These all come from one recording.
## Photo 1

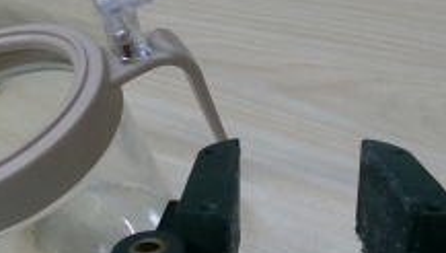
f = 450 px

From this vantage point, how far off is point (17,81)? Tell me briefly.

Measured from the camera, point (17,81) is 0.175 meters away.

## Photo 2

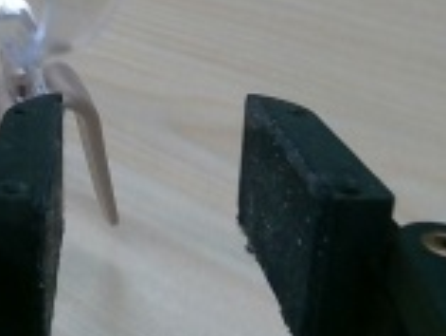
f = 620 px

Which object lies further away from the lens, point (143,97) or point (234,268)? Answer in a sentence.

Between point (234,268) and point (143,97), the one that lies farther from the camera is point (143,97).

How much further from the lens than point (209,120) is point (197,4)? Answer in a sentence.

The depth of point (197,4) exceeds that of point (209,120) by 0.062 meters.

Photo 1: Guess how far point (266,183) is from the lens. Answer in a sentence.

From where the picture was taken, point (266,183) is about 0.210 meters away.

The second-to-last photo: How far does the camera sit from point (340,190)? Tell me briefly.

Looking through the camera, point (340,190) is about 0.199 meters away.

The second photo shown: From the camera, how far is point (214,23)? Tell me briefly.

The z-distance from the camera to point (214,23) is 0.333 meters.

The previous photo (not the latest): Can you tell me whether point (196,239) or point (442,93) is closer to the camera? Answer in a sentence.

The nearer to the camera, of point (196,239) and point (442,93), is point (196,239).

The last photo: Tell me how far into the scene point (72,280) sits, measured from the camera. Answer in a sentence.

As far as I can tell, point (72,280) is 0.224 meters from the camera.

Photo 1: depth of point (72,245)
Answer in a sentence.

The distance between the camera and point (72,245) comes out to 0.207 meters.

